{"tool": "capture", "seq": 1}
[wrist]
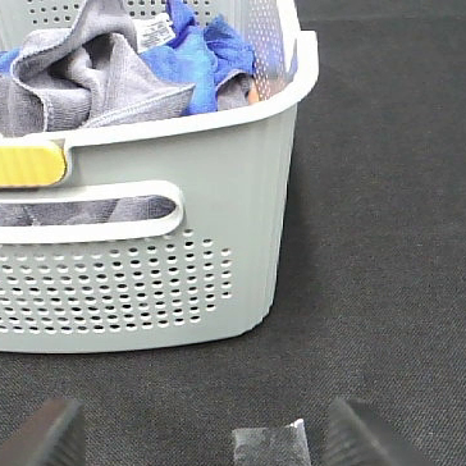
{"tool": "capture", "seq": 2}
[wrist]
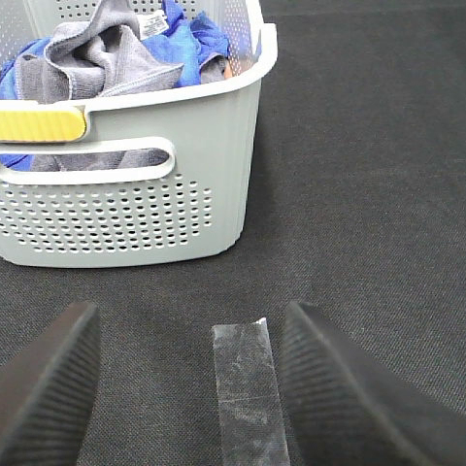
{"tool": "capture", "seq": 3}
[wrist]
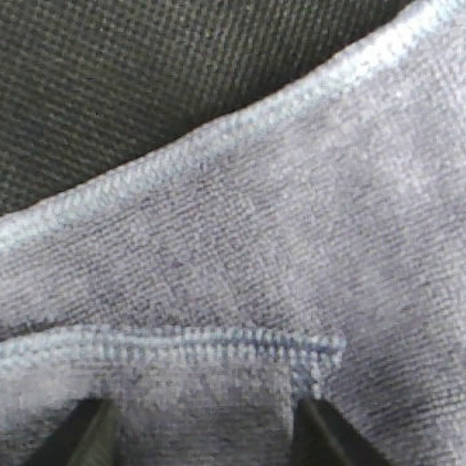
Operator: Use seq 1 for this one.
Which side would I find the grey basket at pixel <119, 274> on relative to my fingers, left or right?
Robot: Should be left.
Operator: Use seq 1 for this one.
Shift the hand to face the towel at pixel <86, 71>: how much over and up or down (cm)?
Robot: Roughly 7.0 centimetres to the left and 5.3 centimetres up.
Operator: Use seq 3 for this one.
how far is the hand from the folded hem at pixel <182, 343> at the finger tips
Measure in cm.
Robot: About 2.0 centimetres straight-line.
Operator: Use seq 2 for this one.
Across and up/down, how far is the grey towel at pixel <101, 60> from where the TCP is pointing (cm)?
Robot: Roughly 7.0 centimetres to the left and 4.8 centimetres up.
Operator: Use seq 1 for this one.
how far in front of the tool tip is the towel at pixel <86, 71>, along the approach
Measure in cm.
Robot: 32.2 centimetres from the fingertips.
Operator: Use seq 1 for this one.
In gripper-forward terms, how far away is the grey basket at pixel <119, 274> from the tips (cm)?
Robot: That'd be 23.5 centimetres.
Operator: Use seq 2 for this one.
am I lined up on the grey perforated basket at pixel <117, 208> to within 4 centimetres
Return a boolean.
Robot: false
